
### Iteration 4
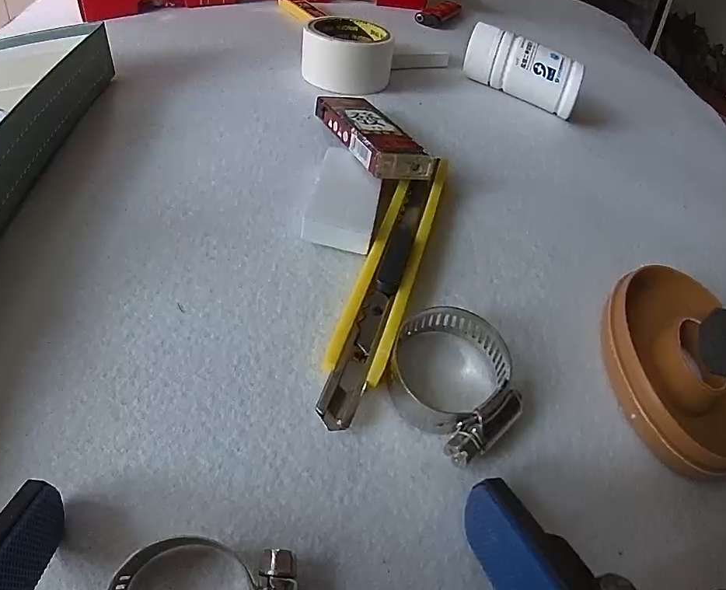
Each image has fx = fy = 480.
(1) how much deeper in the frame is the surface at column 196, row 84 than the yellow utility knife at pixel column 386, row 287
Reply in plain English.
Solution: The range offset of the surface at column 196, row 84 beyond the yellow utility knife at pixel column 386, row 287 is 8.2 cm.
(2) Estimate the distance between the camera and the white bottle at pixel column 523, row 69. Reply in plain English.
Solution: Along the camera's viewing axis, the white bottle at pixel column 523, row 69 is 24.5 cm out.
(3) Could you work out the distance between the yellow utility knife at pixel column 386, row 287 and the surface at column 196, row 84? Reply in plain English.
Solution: The surface at column 196, row 84 lies at a distance from the yellow utility knife at pixel column 386, row 287 of about 16.5 cm.
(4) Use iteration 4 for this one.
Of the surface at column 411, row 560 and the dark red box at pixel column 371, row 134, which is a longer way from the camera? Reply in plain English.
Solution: Ranking the surface at column 411, row 560 and the dark red box at pixel column 371, row 134 by depth, the farther comes out as the dark red box at pixel column 371, row 134.
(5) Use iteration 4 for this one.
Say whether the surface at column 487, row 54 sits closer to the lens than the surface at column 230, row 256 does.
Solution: no

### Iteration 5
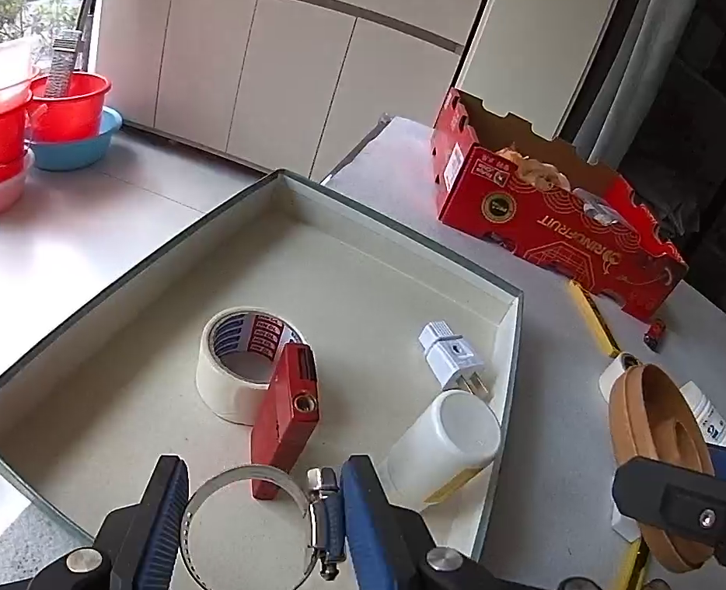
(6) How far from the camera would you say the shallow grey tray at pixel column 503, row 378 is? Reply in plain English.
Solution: From the lens, the shallow grey tray at pixel column 503, row 378 is about 27.8 cm away.
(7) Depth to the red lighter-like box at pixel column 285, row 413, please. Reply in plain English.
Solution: Along the camera's viewing axis, the red lighter-like box at pixel column 285, row 413 is 15.4 cm out.
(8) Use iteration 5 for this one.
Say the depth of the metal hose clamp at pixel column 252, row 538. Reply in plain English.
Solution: From the lens, the metal hose clamp at pixel column 252, row 538 is about 17.4 cm away.
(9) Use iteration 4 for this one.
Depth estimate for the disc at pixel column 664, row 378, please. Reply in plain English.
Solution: The disc at pixel column 664, row 378 is at a depth of 14.8 cm.

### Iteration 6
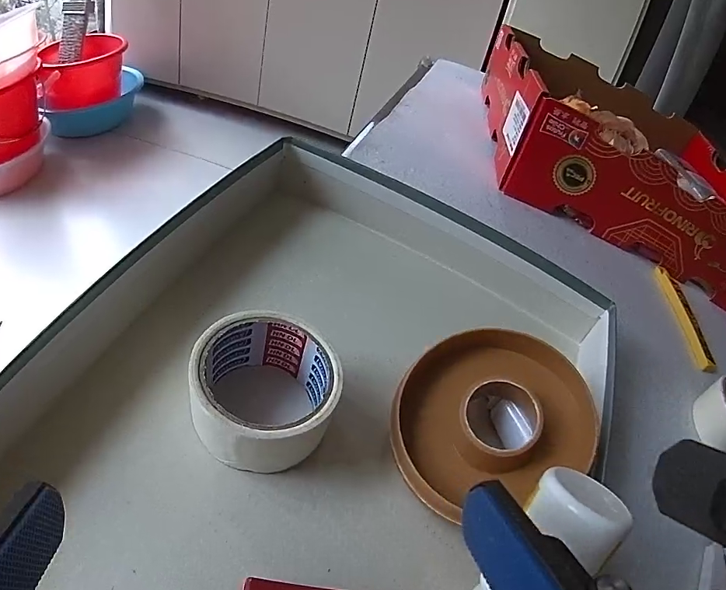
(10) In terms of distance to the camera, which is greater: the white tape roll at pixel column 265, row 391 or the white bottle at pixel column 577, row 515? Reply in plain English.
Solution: Seen from the camera, of the white tape roll at pixel column 265, row 391 and the white bottle at pixel column 577, row 515 the further one is the white tape roll.
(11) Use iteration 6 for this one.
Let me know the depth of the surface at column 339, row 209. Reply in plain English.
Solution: Seen from the camera, the surface at column 339, row 209 lies at a depth of 27.1 cm.
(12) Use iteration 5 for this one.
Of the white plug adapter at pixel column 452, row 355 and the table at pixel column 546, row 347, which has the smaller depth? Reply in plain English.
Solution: Between the white plug adapter at pixel column 452, row 355 and the table at pixel column 546, row 347, the one closer to the camera is the white plug adapter.

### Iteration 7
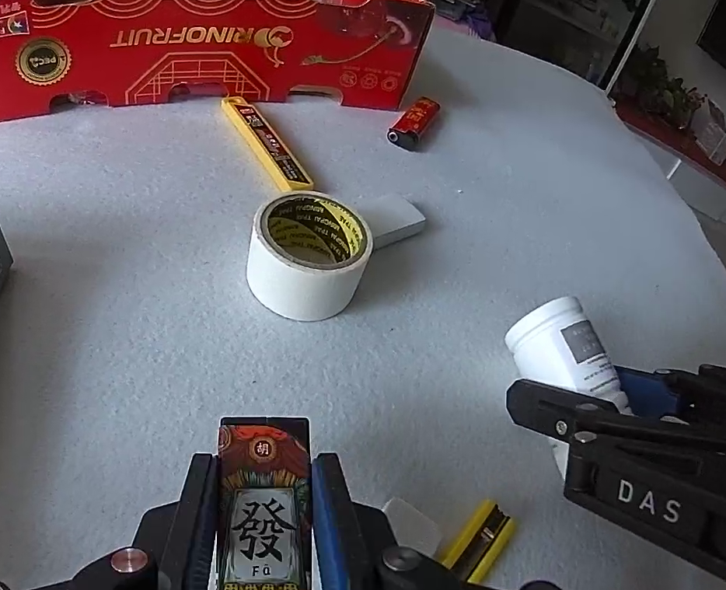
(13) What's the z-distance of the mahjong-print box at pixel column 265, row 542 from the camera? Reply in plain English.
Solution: In camera coordinates, the mahjong-print box at pixel column 265, row 542 has a depth of 9.7 cm.
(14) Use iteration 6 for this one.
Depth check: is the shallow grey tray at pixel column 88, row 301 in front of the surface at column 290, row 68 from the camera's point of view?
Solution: yes
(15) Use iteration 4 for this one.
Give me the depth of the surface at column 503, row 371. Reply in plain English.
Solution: Looking through the camera, the surface at column 503, row 371 is about 13.4 cm away.
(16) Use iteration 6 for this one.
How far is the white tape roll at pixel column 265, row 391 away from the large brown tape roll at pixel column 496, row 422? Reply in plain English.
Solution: Measured point to point, the white tape roll at pixel column 265, row 391 and the large brown tape roll at pixel column 496, row 422 are 9.2 cm apart.
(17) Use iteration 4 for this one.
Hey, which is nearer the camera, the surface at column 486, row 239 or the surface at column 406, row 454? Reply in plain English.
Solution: When the surface at column 486, row 239 and the surface at column 406, row 454 are compared by distance to the camera, the closer is the surface at column 406, row 454.
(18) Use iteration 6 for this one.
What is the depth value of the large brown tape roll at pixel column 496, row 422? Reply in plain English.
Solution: From the lens, the large brown tape roll at pixel column 496, row 422 is about 17.9 cm away.
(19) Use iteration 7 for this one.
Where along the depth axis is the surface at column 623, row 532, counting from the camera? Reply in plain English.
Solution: The camera sees the surface at column 623, row 532 at a depth of 17.8 cm.
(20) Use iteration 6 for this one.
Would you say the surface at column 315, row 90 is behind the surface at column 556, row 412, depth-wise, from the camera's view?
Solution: yes
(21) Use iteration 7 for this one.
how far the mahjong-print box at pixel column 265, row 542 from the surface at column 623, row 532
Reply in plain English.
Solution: The Euclidean distance from the mahjong-print box at pixel column 265, row 542 to the surface at column 623, row 532 measures 17.4 cm.
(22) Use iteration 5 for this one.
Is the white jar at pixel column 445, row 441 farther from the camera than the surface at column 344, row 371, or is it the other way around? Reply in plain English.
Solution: Of the pair the white jar at pixel column 445, row 441 and the surface at column 344, row 371, the one farther out is the surface at column 344, row 371.
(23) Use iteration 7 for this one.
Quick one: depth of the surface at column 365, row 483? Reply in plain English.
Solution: The distance from the camera to the surface at column 365, row 483 is 15.9 cm.
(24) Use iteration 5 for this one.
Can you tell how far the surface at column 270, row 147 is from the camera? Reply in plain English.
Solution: The surface at column 270, row 147 is at a depth of 139.7 cm.
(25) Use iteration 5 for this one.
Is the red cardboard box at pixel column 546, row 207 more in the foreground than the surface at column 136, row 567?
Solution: no
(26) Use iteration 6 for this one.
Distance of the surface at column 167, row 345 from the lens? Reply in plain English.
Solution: Along the camera's viewing axis, the surface at column 167, row 345 is 18.4 cm out.
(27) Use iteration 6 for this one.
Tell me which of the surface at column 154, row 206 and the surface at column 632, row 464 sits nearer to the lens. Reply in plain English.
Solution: Measured from the camera, the closer of the surface at column 154, row 206 and the surface at column 632, row 464 is the surface at column 632, row 464.
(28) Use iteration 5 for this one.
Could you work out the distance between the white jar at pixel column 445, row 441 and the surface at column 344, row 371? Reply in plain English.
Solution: The segment joining the white jar at pixel column 445, row 441 and the surface at column 344, row 371 has a length of 10.2 cm.
